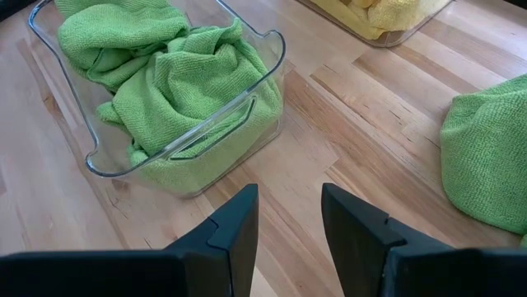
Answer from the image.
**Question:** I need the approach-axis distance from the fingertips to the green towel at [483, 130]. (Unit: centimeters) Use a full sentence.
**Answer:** In the pointing direction, the distance still to close between the jaws and the green towel at [483, 130] is 10.1 cm.

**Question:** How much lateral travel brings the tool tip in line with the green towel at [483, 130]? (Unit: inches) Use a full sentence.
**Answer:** Measured left/right from the fingertips, the green towel at [483, 130] sits 6.1 in to the right.

